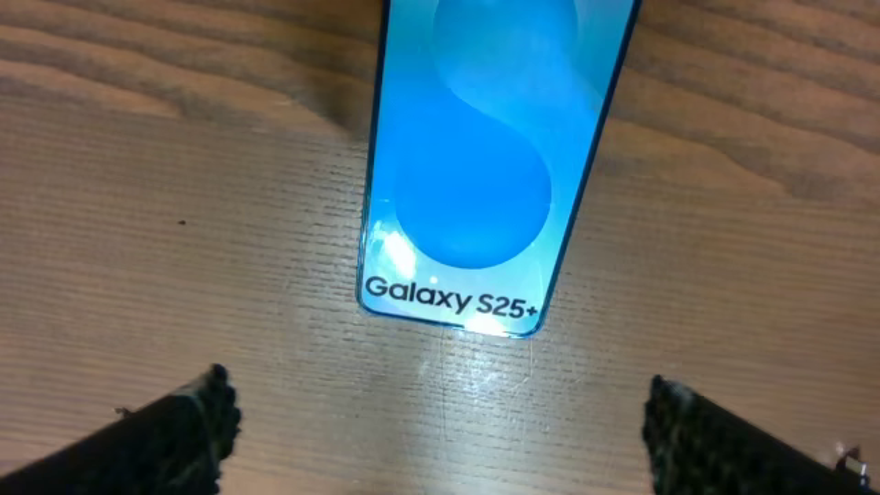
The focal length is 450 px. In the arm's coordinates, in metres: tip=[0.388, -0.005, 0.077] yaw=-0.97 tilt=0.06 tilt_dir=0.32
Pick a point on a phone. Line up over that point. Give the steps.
Phone: at (499, 68)
Going straight down, the gripper lands at: (438, 256)
Offset right in the image ~ 0.018 m
Offset up in the image ~ 0.065 m
Image right, in the arm's axes = (cos(yaw), sin(yaw)) = (cos(-0.97), sin(-0.97)) = (0.565, -0.825)
Image up, in the arm's axes = (-sin(yaw), cos(yaw)) = (0.825, 0.565)
Move = offset right * image right + offset up * image up = 0.018 * (0.565, -0.825) + 0.065 * (0.825, 0.565) = (0.064, 0.022) m
Goal = tip + move = (0.388, -0.005) + (0.064, 0.022) = (0.452, 0.017) m
Distance to move = sqrt(0.064**2 + 0.022**2) = 0.068 m
Lined up to begin with (within 0.02 m)? 0.068 >= 0.02, so no
